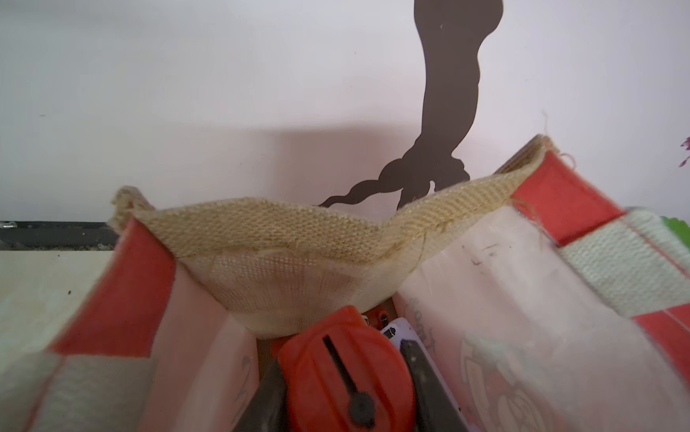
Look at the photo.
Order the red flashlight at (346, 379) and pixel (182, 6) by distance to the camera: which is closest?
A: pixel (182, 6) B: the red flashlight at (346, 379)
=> B
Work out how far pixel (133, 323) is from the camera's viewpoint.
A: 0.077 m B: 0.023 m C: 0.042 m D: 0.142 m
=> A
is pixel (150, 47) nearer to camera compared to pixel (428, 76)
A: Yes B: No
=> A
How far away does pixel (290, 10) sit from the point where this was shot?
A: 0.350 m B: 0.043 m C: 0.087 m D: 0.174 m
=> D
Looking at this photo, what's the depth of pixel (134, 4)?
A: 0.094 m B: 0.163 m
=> B
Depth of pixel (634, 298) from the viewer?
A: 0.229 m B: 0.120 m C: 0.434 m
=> B
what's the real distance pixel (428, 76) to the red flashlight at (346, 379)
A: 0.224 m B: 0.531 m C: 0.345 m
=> A
